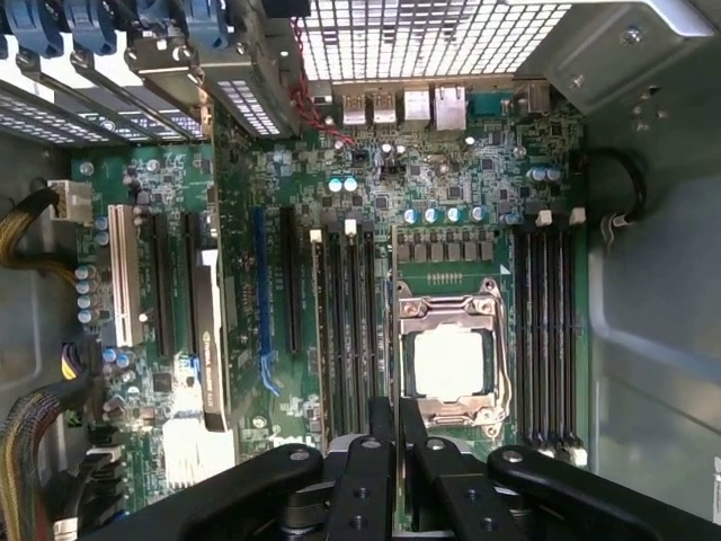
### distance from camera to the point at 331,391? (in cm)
roughly 27.9 centimetres

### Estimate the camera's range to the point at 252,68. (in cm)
roughly 17.0 centimetres

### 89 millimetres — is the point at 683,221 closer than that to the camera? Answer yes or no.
no

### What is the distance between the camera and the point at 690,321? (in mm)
roughly 193 millimetres

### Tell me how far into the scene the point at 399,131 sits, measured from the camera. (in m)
roughly 0.274 metres

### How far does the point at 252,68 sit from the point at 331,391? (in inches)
roughly 7.5 inches

